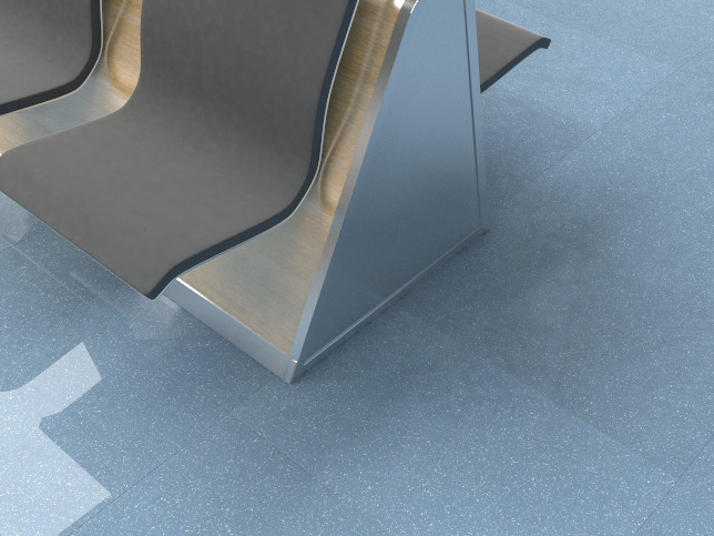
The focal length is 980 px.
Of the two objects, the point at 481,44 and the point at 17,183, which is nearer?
the point at 17,183

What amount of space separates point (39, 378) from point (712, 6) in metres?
2.69

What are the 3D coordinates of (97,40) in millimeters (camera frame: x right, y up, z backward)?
(-578, 506, -2163)

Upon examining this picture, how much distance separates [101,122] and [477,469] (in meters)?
1.04

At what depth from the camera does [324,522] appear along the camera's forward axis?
1.80m

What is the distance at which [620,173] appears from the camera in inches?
107

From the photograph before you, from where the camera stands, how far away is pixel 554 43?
3.25 meters

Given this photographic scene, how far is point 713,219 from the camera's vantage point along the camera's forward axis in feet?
8.51

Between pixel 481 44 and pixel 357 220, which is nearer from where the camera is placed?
pixel 357 220

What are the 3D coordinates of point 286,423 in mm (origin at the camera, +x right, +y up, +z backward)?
(-142, -312, -1965)

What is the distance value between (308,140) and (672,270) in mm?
1057

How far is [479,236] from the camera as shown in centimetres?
246

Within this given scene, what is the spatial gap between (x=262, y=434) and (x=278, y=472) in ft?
0.32

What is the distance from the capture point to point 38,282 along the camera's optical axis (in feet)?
7.27

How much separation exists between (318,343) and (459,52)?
2.14 ft

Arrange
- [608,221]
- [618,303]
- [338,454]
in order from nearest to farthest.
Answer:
1. [338,454]
2. [618,303]
3. [608,221]

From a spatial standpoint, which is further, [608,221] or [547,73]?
[547,73]

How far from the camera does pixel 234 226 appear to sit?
180 centimetres

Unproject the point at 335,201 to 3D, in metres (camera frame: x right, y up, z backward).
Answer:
(-0.04, 0.13, -1.89)

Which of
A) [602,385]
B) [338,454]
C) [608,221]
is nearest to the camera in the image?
[338,454]

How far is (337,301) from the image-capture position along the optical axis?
2045 mm

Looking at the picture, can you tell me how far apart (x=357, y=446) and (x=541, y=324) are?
0.56m

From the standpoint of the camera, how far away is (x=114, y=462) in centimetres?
186
